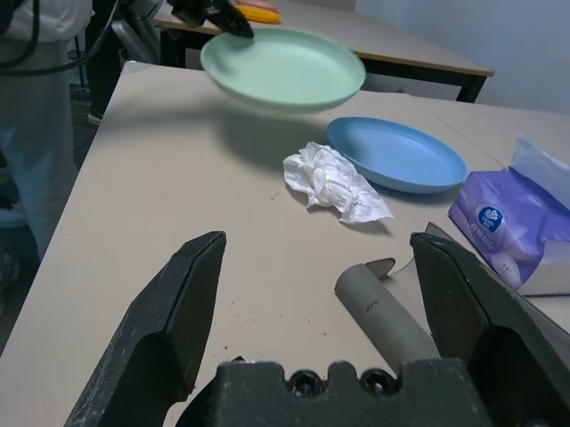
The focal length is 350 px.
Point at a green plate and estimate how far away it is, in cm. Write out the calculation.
Pixel: (286, 70)
Opposite edges: (201, 59), (363, 80)
Size in pixels = √((363 - 201)² + (80 - 59)²) = 163 px
Real size ≈ 18.3 cm
Distance = focal length × real size / size in pixels = 350 × 18.3 / 163 = 39.3 cm
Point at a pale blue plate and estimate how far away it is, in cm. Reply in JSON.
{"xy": [396, 156], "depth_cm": 48.2}
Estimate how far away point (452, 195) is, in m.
0.430
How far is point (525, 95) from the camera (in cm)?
153.7
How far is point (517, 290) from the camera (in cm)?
30.0
